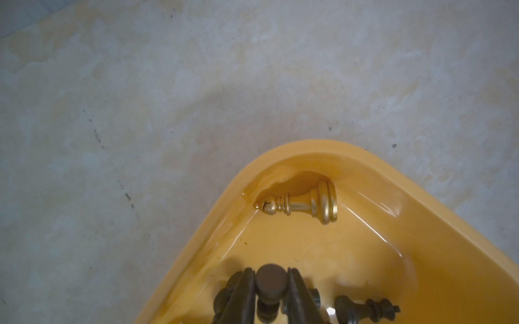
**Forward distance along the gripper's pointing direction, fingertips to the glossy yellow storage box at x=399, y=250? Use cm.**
3.3 centimetres

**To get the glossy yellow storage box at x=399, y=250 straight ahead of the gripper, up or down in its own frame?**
down

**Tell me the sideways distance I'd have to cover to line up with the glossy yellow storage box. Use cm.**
right: 10.1 centimetres

